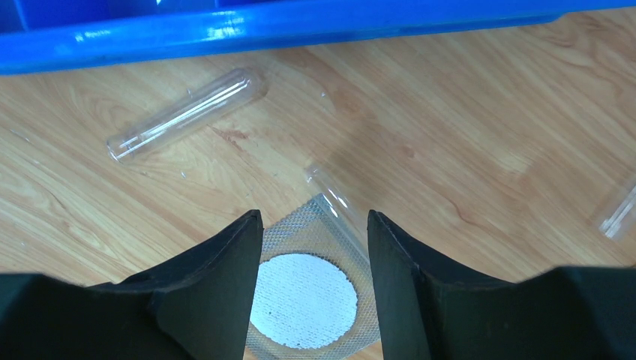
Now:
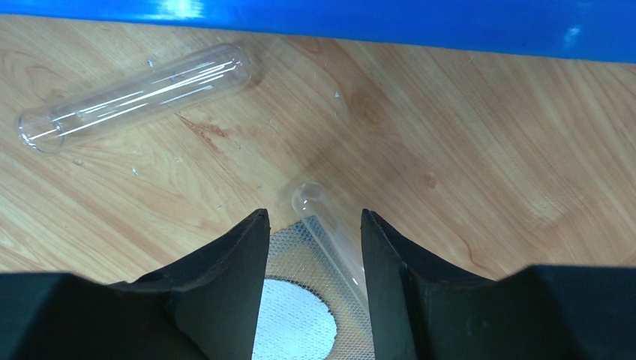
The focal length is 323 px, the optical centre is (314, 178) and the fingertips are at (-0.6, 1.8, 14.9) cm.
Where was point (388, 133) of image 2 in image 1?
[367, 118]
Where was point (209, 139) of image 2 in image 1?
[234, 141]
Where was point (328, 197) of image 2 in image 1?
[330, 176]
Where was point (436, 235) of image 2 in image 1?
[424, 198]
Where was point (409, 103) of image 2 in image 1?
[379, 92]
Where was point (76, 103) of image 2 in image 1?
[141, 128]
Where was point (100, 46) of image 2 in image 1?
[155, 85]
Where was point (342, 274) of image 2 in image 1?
[353, 243]
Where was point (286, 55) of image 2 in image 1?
[282, 71]
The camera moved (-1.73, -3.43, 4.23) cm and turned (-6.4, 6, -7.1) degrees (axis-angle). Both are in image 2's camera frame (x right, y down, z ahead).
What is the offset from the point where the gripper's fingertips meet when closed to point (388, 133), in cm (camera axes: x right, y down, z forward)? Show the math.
In image 1: (367, 118)
Lens distortion: small
Corrected for the turn = (367, 118) rotated by (6.4, -6, 7.1) degrees = (343, 86)
Shift in y = 86 - 133 = -47 px
Pixels from centre = 86 - 178 = -92 px
Depth = (focal length × move down - pixels from centre × move ahead) / shift = (323 × (-3.43) - (-92) × 4.23) / (-47) = (-1107.89 - (-389.16)) / (-47) = -718.73 / (-47) = 15.3 cm
Right of the camera = (x - centre x) × depth / focal length = (388 - 314) × 15.3 / 323 = 3.5 cm
Down from the camera = (y - centre y) × depth / focal length = (133 - 178) × 15.3 / 323 = -2.1 cm
Offset = (right, down, depth) - fingertips = (3.5, -2.1, 15.3) - (-0.6, 1.8, 14.9) = (4.1, -3.9, 0.4) cm
Is that point where the fingertips would close? no
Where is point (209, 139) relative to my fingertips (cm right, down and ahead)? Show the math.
In image 1: (234, 141)
Lens distortion: small
Corrected for the turn = (234, 141) rotated by (6.4, -6, 7.1) degrees = (203, 90)
Shift in y = 90 - 139 = -49 px
Pixels from centre = 90 - 178 = -88 px
Depth = (focal length × move down - pixels from centre × move ahead) / shift = (323 × (-3.43) - (-88) × 4.23) / (-49) = (-1107.89 - (-372.24)) / (-49) = -735.65 / (-49) = 15.0 cm
Right of the camera = (x - centre x) × depth / focal length = (209 - 314) × 15.0 / 323 = -4.9 cm
Down from the camera = (y - centre y) × depth / focal length = (139 - 178) × 15.0 / 323 = -1.8 cm
Offset = (right, down, depth) - fingertips = (-4.9, -1.8, 15.0) - (-0.6, 1.8, 14.9) = (-4.3, -3.6, 0.1) cm
Is that point where the fingertips would close? no
